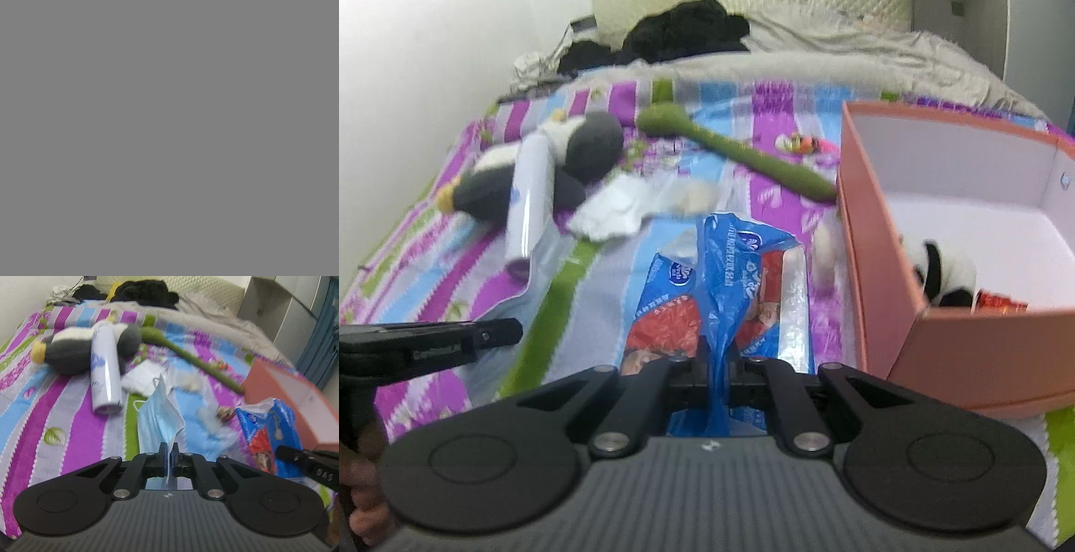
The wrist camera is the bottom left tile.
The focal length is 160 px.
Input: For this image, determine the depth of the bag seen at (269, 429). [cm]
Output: 19.0 cm
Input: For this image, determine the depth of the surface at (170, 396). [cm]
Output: 35.3 cm
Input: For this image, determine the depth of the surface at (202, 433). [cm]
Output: 29.7 cm
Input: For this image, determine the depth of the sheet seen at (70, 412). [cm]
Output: 25.9 cm
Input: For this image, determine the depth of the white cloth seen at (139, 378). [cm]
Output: 36.5 cm
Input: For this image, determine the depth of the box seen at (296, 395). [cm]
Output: 46.6 cm
